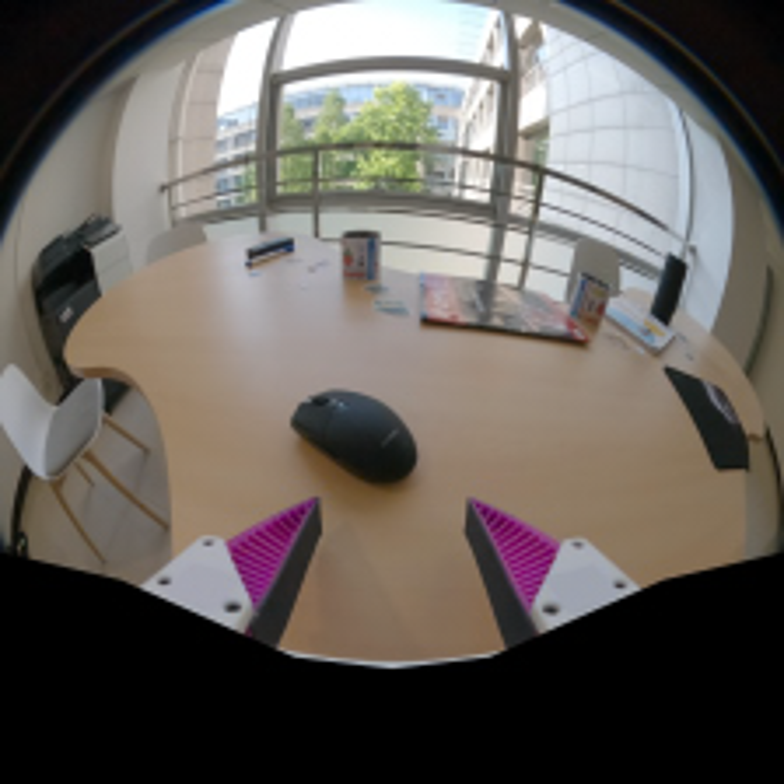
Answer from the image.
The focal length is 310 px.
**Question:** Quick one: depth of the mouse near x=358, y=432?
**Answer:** 0.220 metres

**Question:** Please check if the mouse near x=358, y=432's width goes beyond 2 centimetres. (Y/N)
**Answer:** Y

